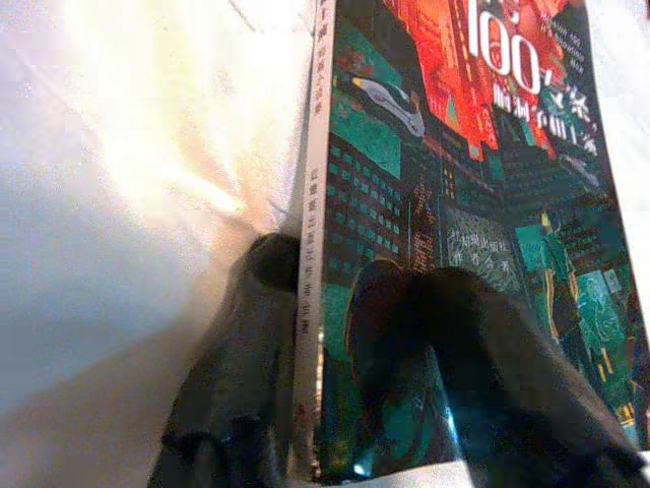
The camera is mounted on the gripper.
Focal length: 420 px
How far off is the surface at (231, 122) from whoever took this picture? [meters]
0.096 meters.
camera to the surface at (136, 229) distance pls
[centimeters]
8.0 centimeters.
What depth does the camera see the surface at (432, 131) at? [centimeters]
12.1 centimeters.
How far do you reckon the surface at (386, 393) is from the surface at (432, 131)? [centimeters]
7.5 centimeters.
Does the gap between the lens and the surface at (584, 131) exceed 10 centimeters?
Yes.
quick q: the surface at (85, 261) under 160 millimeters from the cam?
Yes.
